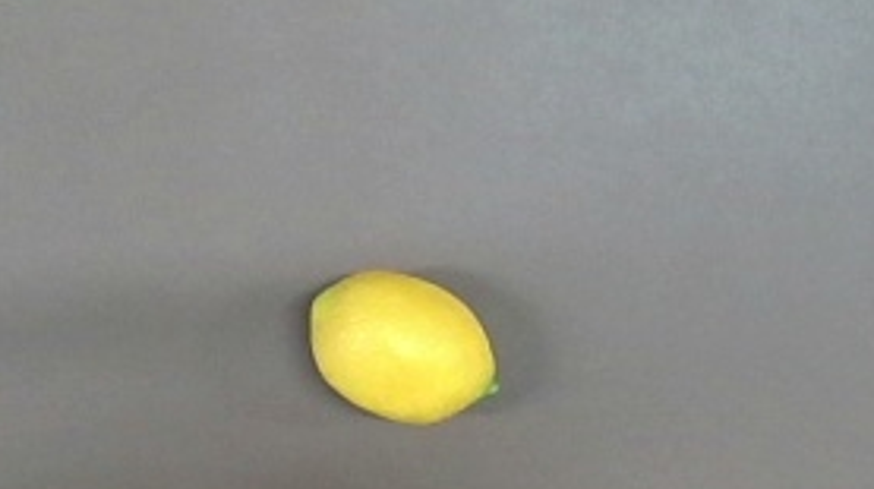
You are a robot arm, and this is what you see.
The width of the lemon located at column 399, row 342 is 79 mm.
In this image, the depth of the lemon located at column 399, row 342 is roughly 530 mm.
